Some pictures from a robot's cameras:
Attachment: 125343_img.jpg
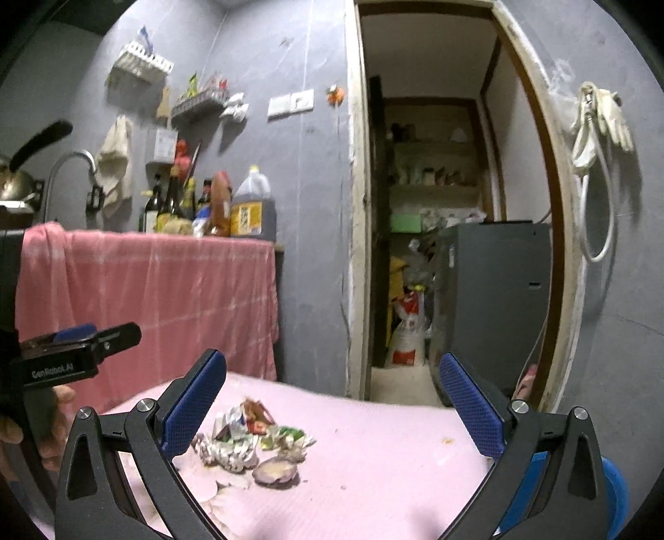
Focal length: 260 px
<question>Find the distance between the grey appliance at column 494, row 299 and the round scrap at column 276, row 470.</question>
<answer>A string stretched from the grey appliance at column 494, row 299 to the round scrap at column 276, row 470 would measure 105.1cm.</answer>
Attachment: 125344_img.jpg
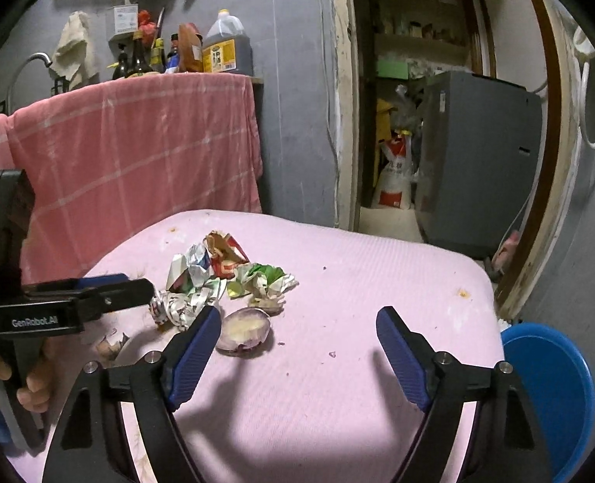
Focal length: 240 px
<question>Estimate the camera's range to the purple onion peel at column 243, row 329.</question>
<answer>The z-distance from the camera to the purple onion peel at column 243, row 329 is 14.7cm.</answer>
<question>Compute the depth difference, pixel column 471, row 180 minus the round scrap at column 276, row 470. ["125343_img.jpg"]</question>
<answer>The distance from the camera to pixel column 471, row 180 minus the distance to the round scrap at column 276, row 470 comes out to 150.1cm.</answer>
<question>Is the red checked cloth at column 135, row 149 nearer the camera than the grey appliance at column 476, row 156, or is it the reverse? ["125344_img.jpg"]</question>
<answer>Between the red checked cloth at column 135, row 149 and the grey appliance at column 476, row 156, the one that comes first in depth is the red checked cloth.</answer>
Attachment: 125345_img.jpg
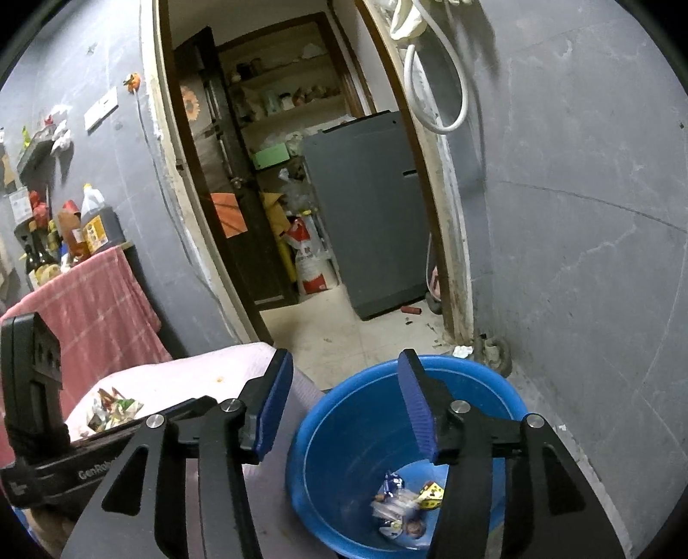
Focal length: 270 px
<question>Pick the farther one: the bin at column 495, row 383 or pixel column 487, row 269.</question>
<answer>Between the bin at column 495, row 383 and pixel column 487, row 269, the object deeper in the scene is pixel column 487, row 269.</answer>
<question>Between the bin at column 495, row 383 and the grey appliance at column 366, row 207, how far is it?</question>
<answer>A straight line from the grey appliance at column 366, row 207 to the bin at column 495, row 383 would be 88.7cm long.</answer>
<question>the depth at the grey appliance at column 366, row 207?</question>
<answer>The estimated depth of the grey appliance at column 366, row 207 from the camera is 102.7cm.</answer>
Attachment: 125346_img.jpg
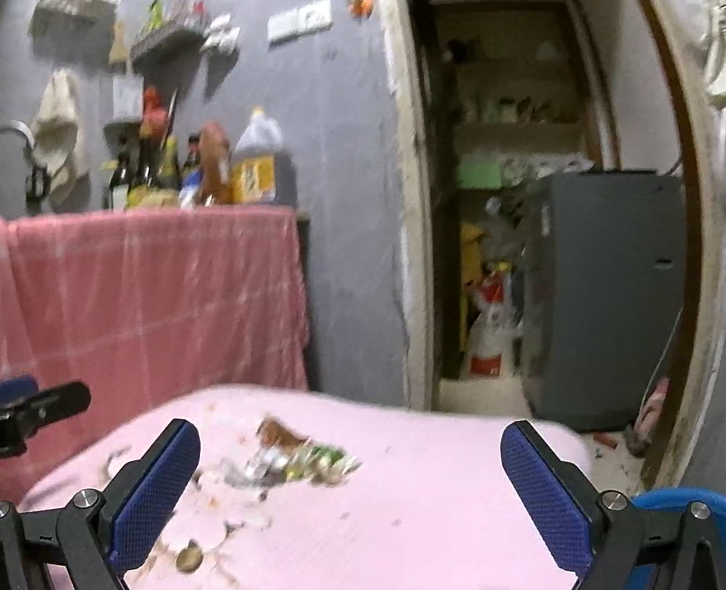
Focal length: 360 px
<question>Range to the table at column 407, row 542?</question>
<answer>Along the camera's viewing axis, the table at column 407, row 542 is 18.7cm out.</answer>
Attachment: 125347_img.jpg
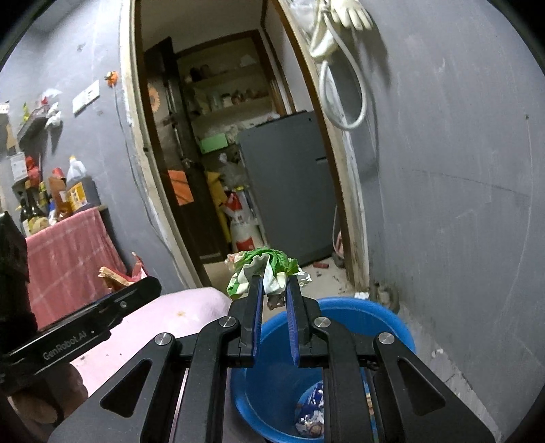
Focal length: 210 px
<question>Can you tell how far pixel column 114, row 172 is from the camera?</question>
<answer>Pixel column 114, row 172 is at a depth of 62.4cm.</answer>
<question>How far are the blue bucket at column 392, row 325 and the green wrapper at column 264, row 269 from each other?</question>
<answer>The estimated distance from the green wrapper at column 264, row 269 to the blue bucket at column 392, row 325 is 26.2cm.</answer>
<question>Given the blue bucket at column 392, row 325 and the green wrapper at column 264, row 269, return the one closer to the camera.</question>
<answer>Out of the blue bucket at column 392, row 325 and the green wrapper at column 264, row 269, closest to the camera is the green wrapper.</answer>
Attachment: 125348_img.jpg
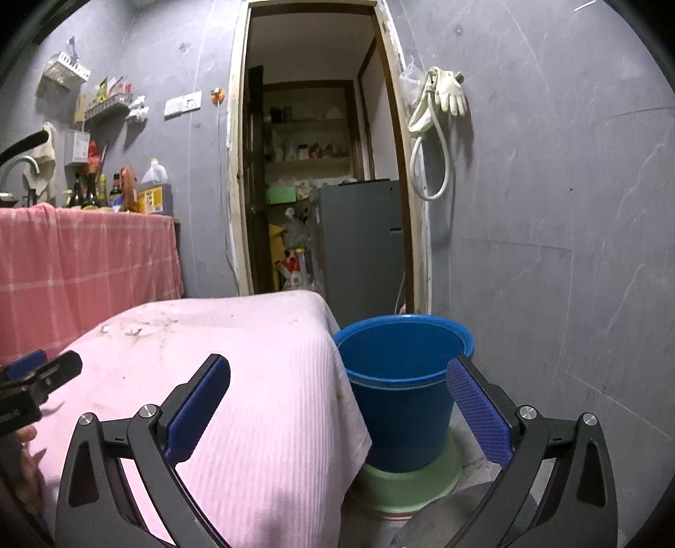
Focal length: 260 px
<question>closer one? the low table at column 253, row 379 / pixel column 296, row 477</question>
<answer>Between the low table at column 253, row 379 and pixel column 296, row 477, the lens is nearest to pixel column 296, row 477.</answer>
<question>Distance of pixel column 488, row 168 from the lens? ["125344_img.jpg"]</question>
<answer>From the lens, pixel column 488, row 168 is about 71.7cm away.</answer>
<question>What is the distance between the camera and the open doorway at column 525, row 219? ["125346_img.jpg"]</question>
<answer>The camera sees the open doorway at column 525, row 219 at a depth of 135.0cm.</answer>
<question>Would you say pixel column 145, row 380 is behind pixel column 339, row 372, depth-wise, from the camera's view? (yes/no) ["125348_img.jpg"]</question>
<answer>no</answer>
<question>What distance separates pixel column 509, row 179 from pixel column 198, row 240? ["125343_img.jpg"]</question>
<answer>Pixel column 198, row 240 lies at a distance from pixel column 509, row 179 of about 178.4cm.</answer>
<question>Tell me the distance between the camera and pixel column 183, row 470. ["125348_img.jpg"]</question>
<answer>The z-distance from the camera to pixel column 183, row 470 is 11.1cm.</answer>
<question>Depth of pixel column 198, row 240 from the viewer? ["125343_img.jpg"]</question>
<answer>The estimated depth of pixel column 198, row 240 from the camera is 43.2cm.</answer>
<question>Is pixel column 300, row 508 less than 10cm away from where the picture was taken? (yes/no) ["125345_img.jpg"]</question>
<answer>no</answer>
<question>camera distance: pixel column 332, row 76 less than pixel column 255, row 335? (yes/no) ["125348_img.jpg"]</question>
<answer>no</answer>
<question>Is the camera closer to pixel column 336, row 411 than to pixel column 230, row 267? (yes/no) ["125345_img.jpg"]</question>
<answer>yes</answer>
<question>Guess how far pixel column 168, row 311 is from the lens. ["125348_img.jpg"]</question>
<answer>The range from the camera to pixel column 168, row 311 is 44.8cm.</answer>
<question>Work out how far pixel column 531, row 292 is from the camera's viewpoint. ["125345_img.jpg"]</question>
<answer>The range from the camera to pixel column 531, row 292 is 56.5cm.</answer>
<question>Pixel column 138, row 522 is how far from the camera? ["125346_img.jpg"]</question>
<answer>The camera is separated from pixel column 138, row 522 by 5.7cm.</answer>
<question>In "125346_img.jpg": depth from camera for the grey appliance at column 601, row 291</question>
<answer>Measured from the camera, the grey appliance at column 601, row 291 is 91.2cm away.</answer>
